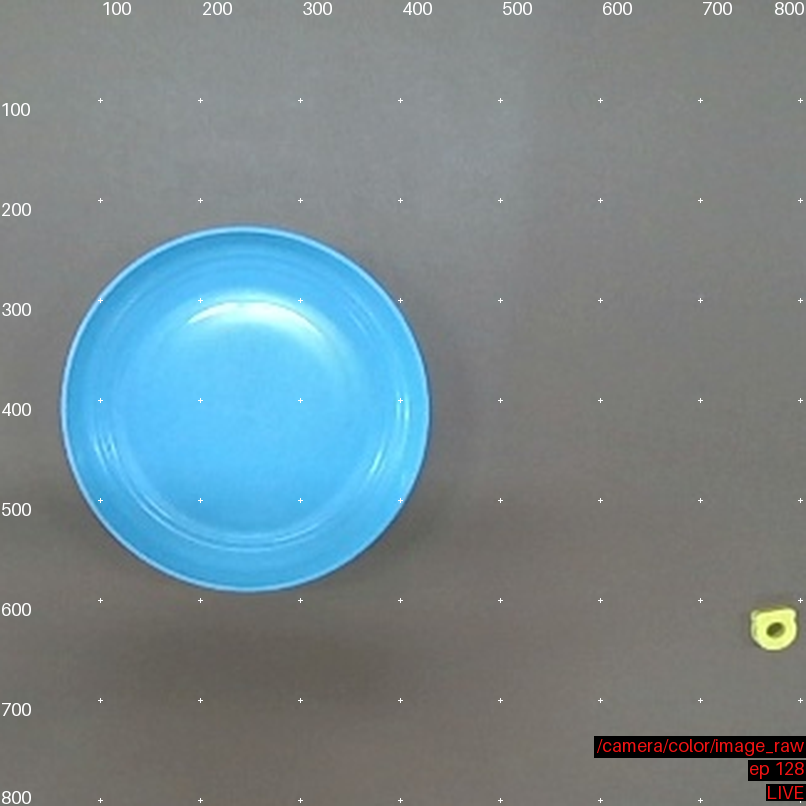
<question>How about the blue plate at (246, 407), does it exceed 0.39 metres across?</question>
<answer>No</answer>
